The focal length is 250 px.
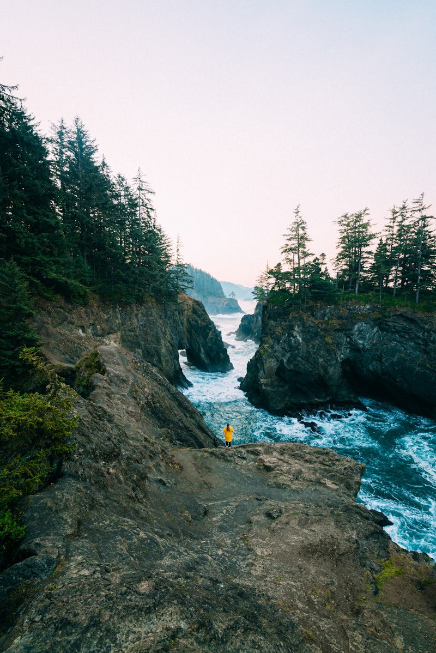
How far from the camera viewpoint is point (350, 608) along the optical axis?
5.81 meters

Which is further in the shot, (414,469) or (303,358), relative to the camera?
(303,358)

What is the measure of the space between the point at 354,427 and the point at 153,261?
31.1 metres

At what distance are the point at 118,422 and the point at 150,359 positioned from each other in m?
20.6

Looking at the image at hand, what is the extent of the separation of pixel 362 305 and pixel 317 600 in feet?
106

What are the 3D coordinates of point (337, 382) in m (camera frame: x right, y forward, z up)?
(15.27, 31.47, -7.13)

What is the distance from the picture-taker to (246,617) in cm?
415

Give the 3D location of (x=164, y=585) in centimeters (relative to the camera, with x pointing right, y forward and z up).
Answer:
(-89, 415, -436)

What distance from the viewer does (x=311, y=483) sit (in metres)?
11.7

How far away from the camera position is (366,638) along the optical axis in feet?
15.4

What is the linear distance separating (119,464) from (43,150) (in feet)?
79.3

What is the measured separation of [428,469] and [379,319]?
16438 millimetres

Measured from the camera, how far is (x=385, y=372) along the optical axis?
2989cm

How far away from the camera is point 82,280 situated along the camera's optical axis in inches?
953

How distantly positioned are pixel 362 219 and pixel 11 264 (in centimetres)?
4066

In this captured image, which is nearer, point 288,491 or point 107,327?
point 288,491

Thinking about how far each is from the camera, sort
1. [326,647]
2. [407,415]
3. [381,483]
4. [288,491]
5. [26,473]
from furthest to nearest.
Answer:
[407,415] > [381,483] > [288,491] > [26,473] > [326,647]

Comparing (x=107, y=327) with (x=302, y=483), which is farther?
(x=107, y=327)

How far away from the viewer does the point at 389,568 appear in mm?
7492

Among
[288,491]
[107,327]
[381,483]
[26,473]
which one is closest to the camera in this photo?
[26,473]

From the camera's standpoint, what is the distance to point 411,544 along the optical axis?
14602 millimetres

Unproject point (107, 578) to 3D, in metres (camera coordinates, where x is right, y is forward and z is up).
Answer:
(-1.77, 3.95, -4.03)

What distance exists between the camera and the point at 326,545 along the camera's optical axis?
25.5ft
